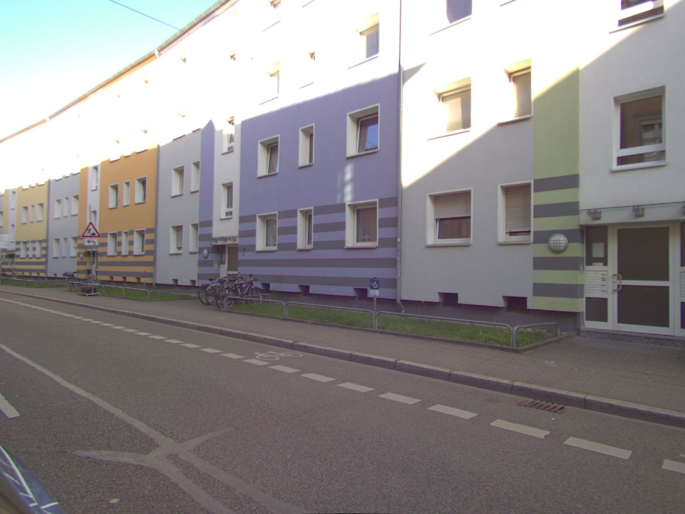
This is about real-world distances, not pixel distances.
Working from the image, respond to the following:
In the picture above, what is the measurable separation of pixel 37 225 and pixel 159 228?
746 inches

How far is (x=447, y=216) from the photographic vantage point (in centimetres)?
1104

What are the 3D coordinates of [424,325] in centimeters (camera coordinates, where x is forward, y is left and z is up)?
(964, -188, -151)

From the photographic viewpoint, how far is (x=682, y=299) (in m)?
7.80

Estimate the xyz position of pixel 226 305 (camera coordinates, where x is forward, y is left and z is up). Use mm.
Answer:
(13525, 3629, -1471)

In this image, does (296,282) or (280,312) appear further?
(296,282)

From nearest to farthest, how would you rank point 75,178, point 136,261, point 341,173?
point 341,173, point 136,261, point 75,178

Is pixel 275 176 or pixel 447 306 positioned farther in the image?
pixel 275 176

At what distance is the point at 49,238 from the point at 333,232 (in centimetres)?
2890

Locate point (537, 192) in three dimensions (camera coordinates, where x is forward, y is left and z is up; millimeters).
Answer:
(9246, -4264, 1360)

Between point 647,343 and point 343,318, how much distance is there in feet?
20.6

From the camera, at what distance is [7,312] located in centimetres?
1355

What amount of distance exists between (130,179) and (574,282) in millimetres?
23206

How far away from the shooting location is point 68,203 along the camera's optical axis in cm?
3019

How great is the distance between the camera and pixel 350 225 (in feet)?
43.2

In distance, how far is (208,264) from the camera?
1844cm

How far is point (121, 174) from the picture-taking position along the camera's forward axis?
981 inches

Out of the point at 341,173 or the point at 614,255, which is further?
the point at 341,173

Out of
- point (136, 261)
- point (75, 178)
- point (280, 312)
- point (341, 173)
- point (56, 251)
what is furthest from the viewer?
point (56, 251)

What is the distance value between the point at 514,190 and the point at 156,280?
1822cm

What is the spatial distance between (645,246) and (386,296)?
20.1 feet

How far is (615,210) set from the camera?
8.25 metres

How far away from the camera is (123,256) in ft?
80.9
